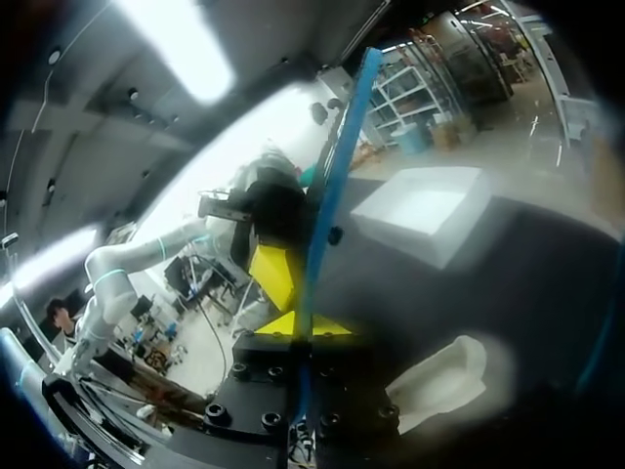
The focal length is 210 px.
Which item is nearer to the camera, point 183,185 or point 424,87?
point 424,87

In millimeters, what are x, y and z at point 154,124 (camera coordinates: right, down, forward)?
(-2450, -1799, 2307)

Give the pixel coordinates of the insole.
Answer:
[337,147]

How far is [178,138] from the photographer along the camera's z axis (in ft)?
10.528

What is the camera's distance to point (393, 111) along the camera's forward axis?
3.654 metres

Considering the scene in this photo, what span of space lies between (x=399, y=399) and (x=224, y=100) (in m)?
5.059

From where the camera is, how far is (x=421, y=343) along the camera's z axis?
29.2 centimetres

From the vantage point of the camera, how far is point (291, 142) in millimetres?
4220

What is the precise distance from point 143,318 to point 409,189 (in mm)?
4904

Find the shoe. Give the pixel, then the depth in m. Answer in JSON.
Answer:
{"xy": [439, 375], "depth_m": 0.185}

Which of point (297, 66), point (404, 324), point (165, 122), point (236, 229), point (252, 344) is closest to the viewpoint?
point (252, 344)

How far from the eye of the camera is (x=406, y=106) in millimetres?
2959

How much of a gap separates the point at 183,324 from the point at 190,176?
3.517 m

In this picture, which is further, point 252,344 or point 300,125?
point 300,125

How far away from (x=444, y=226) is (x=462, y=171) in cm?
22.0

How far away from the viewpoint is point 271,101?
3909 millimetres

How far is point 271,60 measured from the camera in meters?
3.177

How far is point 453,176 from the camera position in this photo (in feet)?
1.437

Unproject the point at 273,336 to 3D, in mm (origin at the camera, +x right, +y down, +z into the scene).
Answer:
(-14, 45, 83)
